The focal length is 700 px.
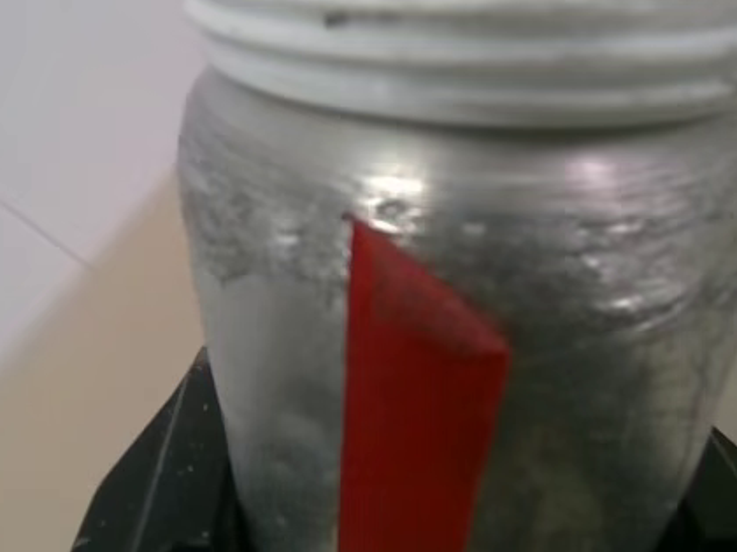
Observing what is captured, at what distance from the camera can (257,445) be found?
0.06 meters

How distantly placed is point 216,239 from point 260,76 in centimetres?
1.3

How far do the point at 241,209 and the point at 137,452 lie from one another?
0.03 metres

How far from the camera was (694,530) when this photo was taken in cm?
6.0

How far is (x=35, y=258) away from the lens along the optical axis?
1.755ft

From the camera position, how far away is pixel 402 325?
52mm

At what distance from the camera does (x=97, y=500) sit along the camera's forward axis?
0.06m

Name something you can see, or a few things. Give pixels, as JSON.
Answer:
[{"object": "jar", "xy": [472, 410]}]

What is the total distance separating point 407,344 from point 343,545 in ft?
0.06

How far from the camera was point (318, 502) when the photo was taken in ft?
0.18

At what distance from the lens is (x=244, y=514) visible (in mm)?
61

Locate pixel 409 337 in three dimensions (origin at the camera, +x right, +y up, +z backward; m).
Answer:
(0.003, -0.005, -0.053)

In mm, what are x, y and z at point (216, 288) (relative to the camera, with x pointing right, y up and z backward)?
(-12, -1, -56)

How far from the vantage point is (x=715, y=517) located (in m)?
0.06
